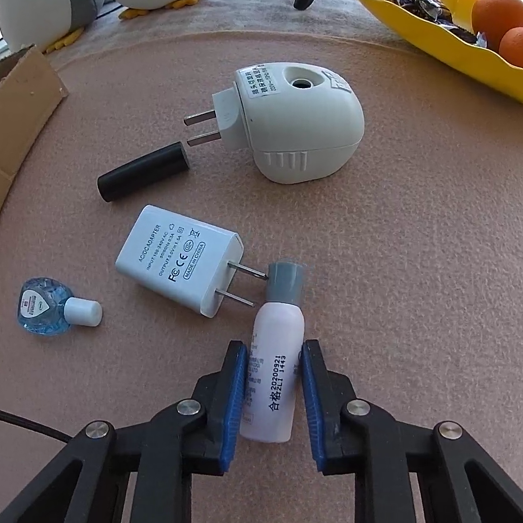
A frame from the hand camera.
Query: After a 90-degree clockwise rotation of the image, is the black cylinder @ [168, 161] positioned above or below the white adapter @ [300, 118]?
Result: above
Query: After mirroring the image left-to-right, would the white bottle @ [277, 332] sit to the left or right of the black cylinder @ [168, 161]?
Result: left
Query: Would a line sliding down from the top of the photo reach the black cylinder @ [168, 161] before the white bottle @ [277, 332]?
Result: yes
